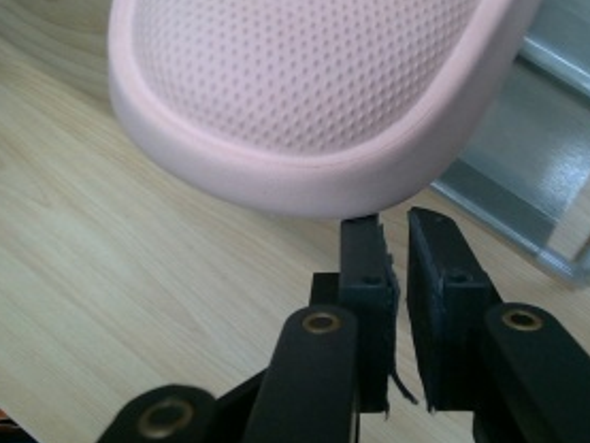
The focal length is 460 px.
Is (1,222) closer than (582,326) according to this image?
No

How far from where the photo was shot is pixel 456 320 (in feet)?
0.25

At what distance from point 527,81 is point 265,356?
25.6 cm

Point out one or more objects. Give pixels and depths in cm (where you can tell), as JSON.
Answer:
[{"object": "pink slipper", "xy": [331, 75]}, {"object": "wooden table", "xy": [43, 277], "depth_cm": 34.8}]

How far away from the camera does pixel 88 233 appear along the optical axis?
0.35m

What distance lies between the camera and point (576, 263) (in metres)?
0.28

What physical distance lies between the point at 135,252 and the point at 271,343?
11.5 centimetres

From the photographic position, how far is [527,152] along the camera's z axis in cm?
29.1

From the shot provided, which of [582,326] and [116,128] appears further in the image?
[116,128]

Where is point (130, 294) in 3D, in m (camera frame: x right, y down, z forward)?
(-0.110, 0.050, 0.334)

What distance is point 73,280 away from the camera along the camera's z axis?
1.126ft

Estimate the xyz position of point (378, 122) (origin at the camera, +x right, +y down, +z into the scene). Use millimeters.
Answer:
(18, -22, 100)

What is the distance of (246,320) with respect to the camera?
0.32 m

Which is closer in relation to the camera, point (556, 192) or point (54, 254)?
point (556, 192)

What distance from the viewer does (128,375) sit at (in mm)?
326

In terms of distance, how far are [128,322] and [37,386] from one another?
75mm

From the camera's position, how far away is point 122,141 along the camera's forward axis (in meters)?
0.35
